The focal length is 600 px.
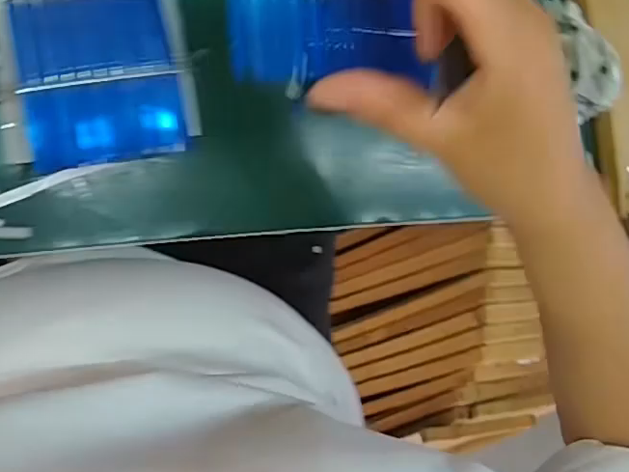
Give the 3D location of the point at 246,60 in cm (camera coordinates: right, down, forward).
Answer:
(-2.1, -6.3, 20.9)

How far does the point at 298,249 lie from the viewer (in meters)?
0.48

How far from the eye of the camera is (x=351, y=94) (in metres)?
0.21

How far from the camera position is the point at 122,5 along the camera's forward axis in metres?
0.23

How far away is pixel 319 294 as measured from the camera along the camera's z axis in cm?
49.9

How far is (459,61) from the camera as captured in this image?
0.20 meters

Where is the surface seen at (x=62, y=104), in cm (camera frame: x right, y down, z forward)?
(-9.8, -5.5, 22.0)

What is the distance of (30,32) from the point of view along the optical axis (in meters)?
0.21

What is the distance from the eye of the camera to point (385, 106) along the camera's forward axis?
0.21m

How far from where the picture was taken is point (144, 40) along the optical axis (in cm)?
23.9

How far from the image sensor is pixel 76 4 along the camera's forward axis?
0.726 feet
